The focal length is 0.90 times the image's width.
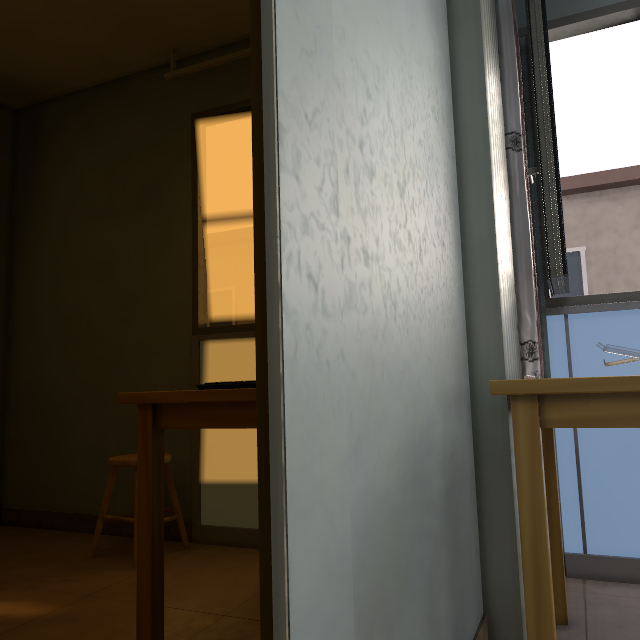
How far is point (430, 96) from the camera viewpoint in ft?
4.955

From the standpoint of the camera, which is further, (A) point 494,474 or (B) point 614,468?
(B) point 614,468

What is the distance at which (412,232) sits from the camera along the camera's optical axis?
121.9 centimetres

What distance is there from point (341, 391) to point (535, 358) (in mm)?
1515

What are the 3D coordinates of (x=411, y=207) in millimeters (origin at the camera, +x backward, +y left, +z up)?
(-1227, -193, 238)

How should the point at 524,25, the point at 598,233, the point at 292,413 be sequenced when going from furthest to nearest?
the point at 598,233, the point at 524,25, the point at 292,413

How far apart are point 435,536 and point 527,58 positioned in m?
2.120

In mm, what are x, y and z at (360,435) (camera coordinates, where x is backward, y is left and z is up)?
(-838, -58, -167)

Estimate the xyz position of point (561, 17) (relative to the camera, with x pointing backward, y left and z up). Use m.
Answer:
(-2.436, -1.012, 1.268)

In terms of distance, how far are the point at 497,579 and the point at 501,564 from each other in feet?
0.144

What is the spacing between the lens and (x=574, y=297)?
2311 mm

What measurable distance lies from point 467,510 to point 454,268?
0.659 meters

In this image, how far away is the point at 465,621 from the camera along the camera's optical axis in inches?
55.66

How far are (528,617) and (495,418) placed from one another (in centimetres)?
58.8

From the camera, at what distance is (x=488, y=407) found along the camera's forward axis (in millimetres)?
1695

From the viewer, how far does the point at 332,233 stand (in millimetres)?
729

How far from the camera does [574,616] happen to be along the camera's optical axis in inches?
72.85

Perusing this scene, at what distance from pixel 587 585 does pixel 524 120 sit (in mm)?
1848

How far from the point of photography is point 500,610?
1.629 meters

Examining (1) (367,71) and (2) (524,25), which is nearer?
(1) (367,71)

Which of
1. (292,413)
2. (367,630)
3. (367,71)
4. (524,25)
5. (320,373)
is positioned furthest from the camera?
(524,25)

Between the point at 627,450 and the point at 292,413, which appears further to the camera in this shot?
the point at 627,450

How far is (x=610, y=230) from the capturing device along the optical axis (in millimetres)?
8670
